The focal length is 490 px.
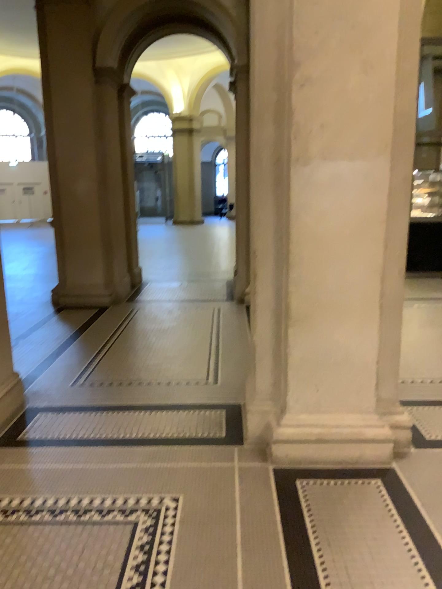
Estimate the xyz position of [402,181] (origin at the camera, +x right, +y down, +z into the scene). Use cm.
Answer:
(106, -62, 284)

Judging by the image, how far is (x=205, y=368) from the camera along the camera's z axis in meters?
4.38

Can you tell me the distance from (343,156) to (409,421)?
1811 millimetres

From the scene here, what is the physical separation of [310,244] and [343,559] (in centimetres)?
156

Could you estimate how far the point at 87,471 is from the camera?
282cm

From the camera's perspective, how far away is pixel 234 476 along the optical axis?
2.76 m

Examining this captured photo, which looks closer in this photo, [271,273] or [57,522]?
[57,522]

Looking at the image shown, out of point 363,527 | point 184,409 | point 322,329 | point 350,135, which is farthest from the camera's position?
point 184,409

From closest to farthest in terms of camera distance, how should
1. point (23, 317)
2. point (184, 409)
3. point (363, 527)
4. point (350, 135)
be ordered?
point (363, 527)
point (350, 135)
point (184, 409)
point (23, 317)

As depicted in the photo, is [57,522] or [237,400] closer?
[57,522]

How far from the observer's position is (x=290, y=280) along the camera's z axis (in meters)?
2.80

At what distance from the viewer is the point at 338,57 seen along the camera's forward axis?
253 cm

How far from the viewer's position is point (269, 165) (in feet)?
8.96

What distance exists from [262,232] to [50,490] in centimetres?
184

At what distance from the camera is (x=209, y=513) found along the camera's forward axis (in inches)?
96.3

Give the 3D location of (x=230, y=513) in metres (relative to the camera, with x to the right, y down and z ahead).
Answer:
(0.05, 1.12, 2.44)

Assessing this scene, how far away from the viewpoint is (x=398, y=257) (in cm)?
294

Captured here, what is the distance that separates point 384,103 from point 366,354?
4.55 ft

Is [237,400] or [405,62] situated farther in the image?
[237,400]

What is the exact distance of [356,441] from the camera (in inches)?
114

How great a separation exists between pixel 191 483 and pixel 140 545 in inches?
20.3

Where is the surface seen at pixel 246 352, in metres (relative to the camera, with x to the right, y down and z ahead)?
(0.25, 0.61, 4.68)

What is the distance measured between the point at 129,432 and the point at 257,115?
217cm
